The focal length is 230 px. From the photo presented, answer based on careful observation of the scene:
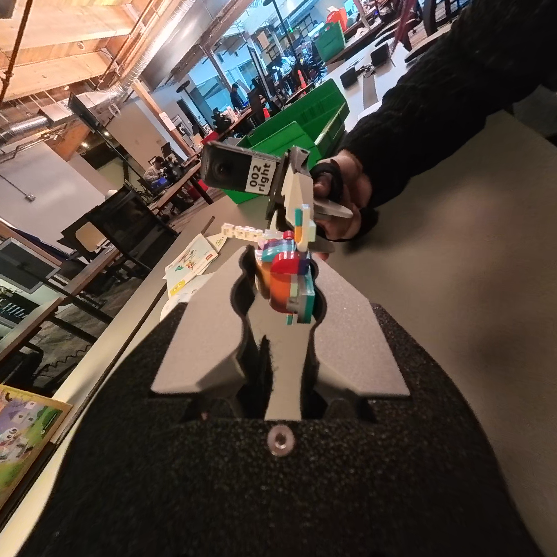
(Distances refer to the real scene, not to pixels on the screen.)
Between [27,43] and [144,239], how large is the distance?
12.975ft

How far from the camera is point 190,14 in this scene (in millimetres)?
4662

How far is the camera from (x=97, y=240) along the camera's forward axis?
90.46 inches

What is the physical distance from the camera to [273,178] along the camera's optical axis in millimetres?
277

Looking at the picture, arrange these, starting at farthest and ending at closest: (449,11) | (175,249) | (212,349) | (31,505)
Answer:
(449,11) → (175,249) → (31,505) → (212,349)

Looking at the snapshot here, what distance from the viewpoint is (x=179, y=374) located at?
0.07 meters

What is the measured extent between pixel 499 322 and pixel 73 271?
540.5 centimetres

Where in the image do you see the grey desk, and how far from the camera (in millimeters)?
(452, 286), 173 millimeters

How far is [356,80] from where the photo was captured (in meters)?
1.20

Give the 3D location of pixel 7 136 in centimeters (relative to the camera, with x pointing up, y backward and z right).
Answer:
(243.9, -401.4, -464.6)

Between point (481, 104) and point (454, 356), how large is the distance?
0.30 m

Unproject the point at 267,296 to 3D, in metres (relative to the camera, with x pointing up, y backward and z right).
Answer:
(-0.009, -0.119, -0.006)

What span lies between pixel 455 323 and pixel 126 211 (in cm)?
229.5

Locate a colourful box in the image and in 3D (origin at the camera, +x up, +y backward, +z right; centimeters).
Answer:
(27,428), at (-21.1, -33.0, -35.5)

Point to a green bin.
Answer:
(289,142)

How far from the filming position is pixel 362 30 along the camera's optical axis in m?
3.02

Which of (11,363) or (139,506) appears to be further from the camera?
(11,363)

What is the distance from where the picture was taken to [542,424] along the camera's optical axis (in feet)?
0.36

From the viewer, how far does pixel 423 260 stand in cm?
20.2

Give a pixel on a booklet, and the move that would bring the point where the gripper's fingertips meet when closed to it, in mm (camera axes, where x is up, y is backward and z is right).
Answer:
(190,265), offset (13, -354, -192)

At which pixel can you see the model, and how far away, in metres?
(286, 280), 0.107 metres

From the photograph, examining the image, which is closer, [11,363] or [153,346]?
[153,346]
